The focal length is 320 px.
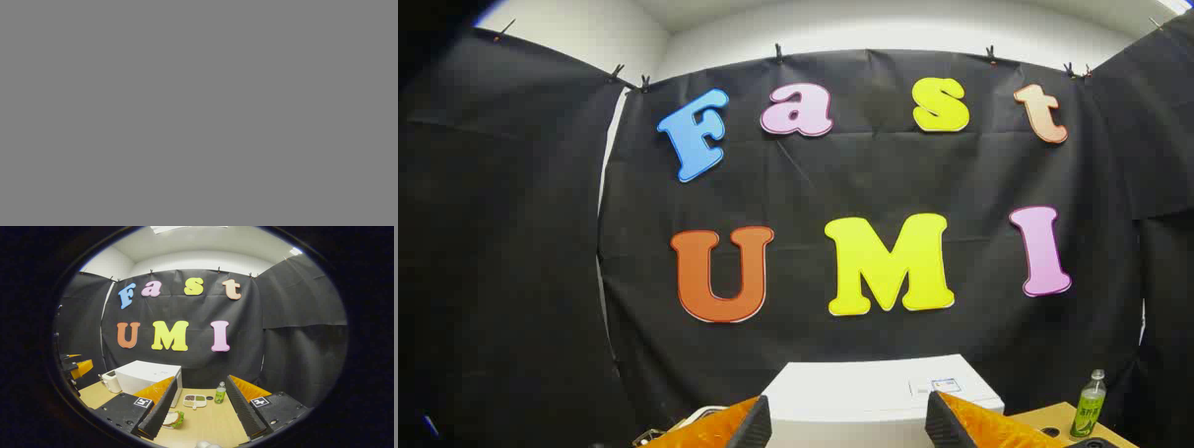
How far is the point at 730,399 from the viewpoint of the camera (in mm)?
763

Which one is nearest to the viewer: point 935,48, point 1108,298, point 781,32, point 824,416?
point 824,416

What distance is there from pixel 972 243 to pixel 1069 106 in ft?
2.722

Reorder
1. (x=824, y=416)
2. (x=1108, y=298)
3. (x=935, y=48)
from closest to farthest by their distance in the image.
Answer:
(x=824, y=416)
(x=1108, y=298)
(x=935, y=48)

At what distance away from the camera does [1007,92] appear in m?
0.861

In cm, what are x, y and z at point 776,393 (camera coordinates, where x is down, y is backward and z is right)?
(32.8, -47.2, -4.7)

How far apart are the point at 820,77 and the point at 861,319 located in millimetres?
894

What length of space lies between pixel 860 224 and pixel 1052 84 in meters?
1.070

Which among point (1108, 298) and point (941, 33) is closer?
point (1108, 298)

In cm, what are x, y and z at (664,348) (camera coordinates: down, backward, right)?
(39.5, -80.6, -40.6)

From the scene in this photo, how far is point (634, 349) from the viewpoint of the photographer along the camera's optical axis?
81.8 cm

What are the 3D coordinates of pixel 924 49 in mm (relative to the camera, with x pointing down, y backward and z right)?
(-773, -953, 431)

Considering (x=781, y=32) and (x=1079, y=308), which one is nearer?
(x=1079, y=308)

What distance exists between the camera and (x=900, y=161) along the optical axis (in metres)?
0.877

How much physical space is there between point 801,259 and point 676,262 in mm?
379

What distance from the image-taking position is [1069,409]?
0.432 m

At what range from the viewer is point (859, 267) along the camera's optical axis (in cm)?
82.5

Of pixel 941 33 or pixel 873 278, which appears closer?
pixel 873 278

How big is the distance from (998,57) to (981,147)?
542 millimetres

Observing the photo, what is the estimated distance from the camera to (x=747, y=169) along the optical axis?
93.2 cm

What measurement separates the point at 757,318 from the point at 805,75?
0.898 meters

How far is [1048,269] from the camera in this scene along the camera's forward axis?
2.237 feet

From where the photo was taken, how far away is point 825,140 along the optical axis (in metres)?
0.923
